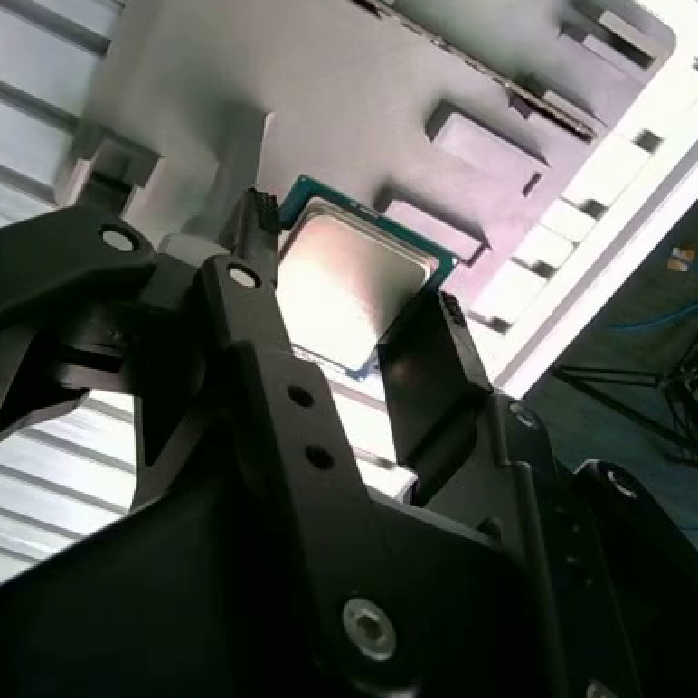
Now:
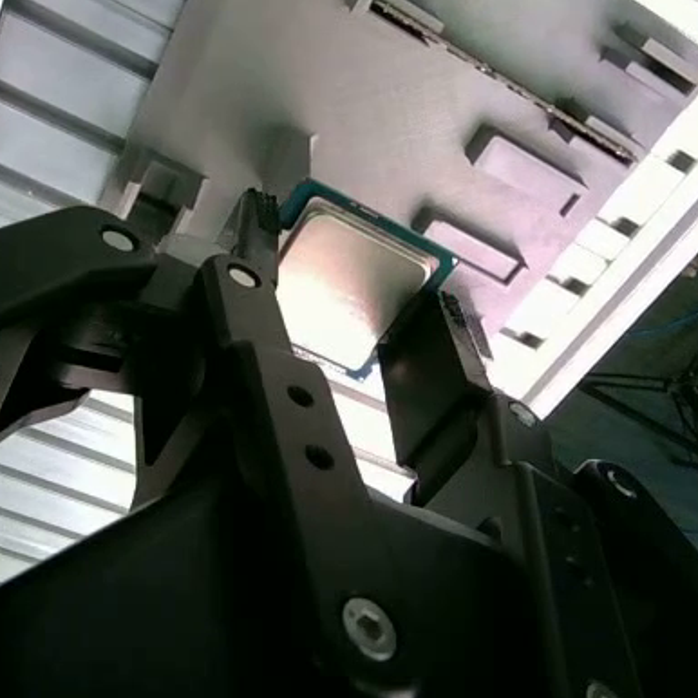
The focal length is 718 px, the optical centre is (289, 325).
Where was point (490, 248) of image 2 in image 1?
[454, 229]
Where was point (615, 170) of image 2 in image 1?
[576, 148]
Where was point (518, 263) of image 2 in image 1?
[481, 244]
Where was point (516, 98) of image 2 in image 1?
[474, 73]
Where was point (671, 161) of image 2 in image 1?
[637, 141]
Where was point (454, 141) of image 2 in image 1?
[413, 119]
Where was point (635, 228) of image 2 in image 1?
[602, 210]
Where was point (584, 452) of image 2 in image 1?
[581, 451]
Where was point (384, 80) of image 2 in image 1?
[340, 56]
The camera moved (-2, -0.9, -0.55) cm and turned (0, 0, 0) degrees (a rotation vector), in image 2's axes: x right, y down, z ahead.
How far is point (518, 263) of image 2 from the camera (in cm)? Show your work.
Same point in image 1: (481, 244)
Lens distortion: small
Without the rotation = (481, 244) rotated by (0, 0, 0) degrees = (481, 244)
Parallax in x = 481 − 518 = -37 px
Pixels from centre = 481 − 289 = 192 px
Depth = (focal length × move right − pixels from centre × move ahead) / parallax = (718 × (-2) − 192 × (-0.55)) / (-37) = (-1436 − (-105.6)) / (-37) = -1330.4 / (-37) = 36.0 cm
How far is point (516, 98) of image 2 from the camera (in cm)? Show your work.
Same point in image 1: (474, 73)
Lens distortion: small
Without the rotation = (474, 73) rotated by (0, 0, 0) degrees = (474, 73)
Parallax in x = 474 − 516 = -42 px
Pixels from centre = 474 − 289 = 185 px
Depth = (focal length × move right − pixels from centre × move ahead) / parallax = (718 × (-2) − 185 × (-0.55)) / (-42) = (-1436 − (-101.75)) / (-42) = -1334.25 / (-42) = 31.8 cm
